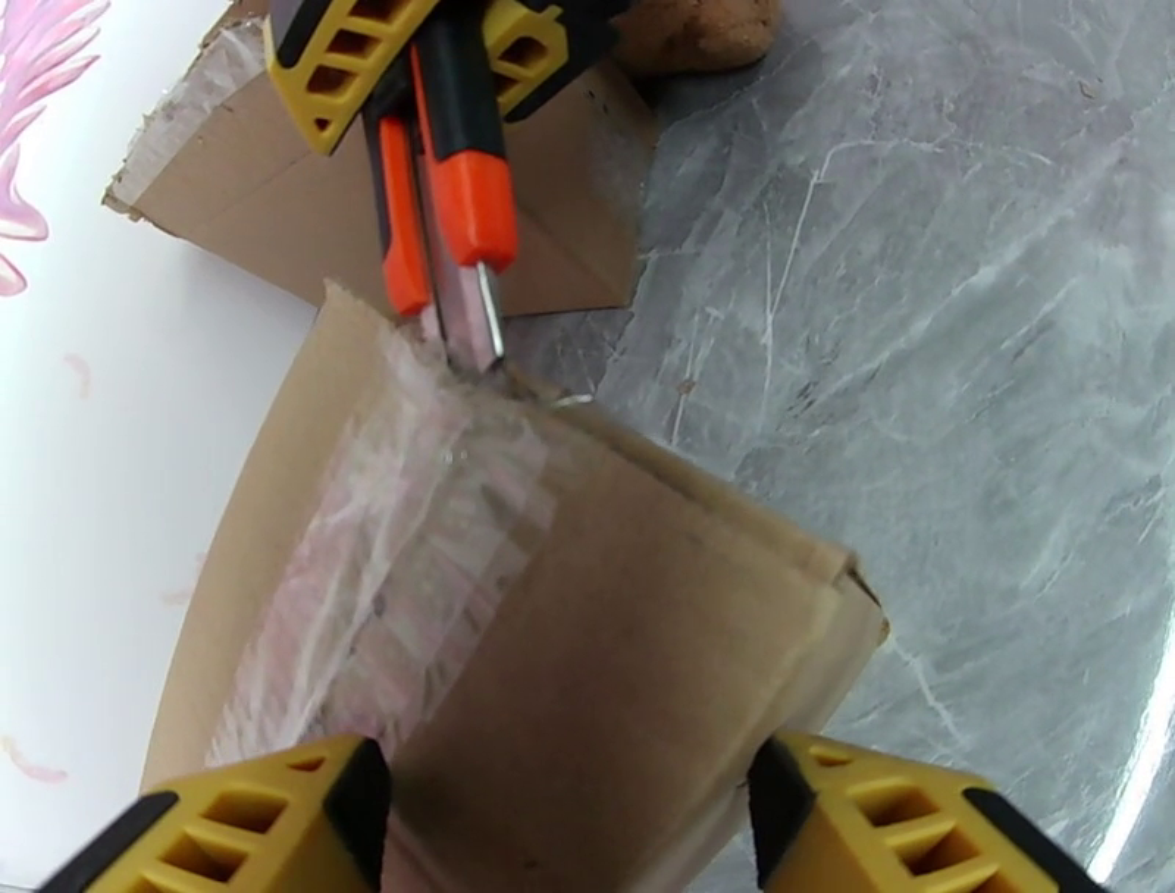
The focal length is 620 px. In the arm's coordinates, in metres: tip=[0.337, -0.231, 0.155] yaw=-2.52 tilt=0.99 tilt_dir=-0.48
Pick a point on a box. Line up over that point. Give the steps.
Box: pixel (589, 645)
Where the gripper would land: (588, 763)
Gap right in the picture ≈ 0.003 m
Gap up in the picture ≈ 0.019 m
Picture right, in the arm's axes = (cos(yaw), sin(yaw)) = (cos(-2.52), sin(-2.52)) = (-0.813, -0.582)
Picture up, in the arm's axes = (-sin(yaw), cos(yaw)) = (0.582, -0.813)
Move = gap right × picture right + gap up × picture up = 0.003 × (-0.813, -0.582) + 0.019 × (0.582, -0.813) = (0.009, -0.017) m
New position = tip + move = (0.337, -0.231) + (0.009, -0.017) = (0.346, -0.248) m
Length of the move = √(0.009² + (-0.017)²) = 0.019 m
Already lined up (within 0.02 m)? 0.019 < 0.02, so yes
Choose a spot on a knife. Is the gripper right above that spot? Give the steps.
Knife: pixel (463, 191)
Where the gripper would land: (588, 763)
Gap right in the picture ≈ -0.003 m
Gap up in the picture ≈ 0.091 m
Picture right, in the arm's axes = (cos(yaw), sin(yaw)) = (cos(-2.52), sin(-2.52)) = (-0.813, -0.582)
Picture up, in the arm's axes = (-sin(yaw), cos(yaw)) = (0.582, -0.813)
Move = gap right × picture right + gap up × picture up = -0.003 × (-0.813, -0.582) + 0.091 × (0.582, -0.813) = (0.055, -0.072) m
New position = tip + move = (0.337, -0.231) + (0.055, -0.072) = (0.392, -0.303) m
Length of the move = √(0.055² + (-0.072)²) = 0.091 m
Lined up (within 0.02 m)? 0.091 ≥ 0.02, so no
